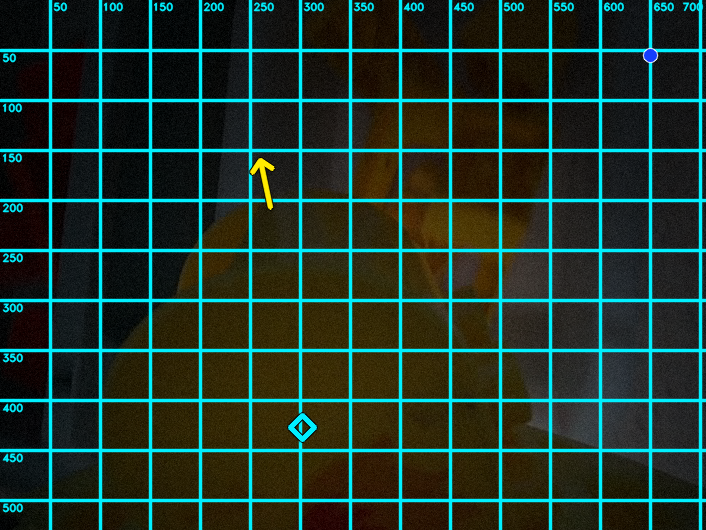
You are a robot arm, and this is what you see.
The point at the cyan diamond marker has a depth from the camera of 2.2 inches.
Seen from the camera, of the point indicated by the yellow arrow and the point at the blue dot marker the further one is the point indicated by the yellow arrow.
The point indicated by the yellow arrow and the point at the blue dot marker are 4.4 inches apart.
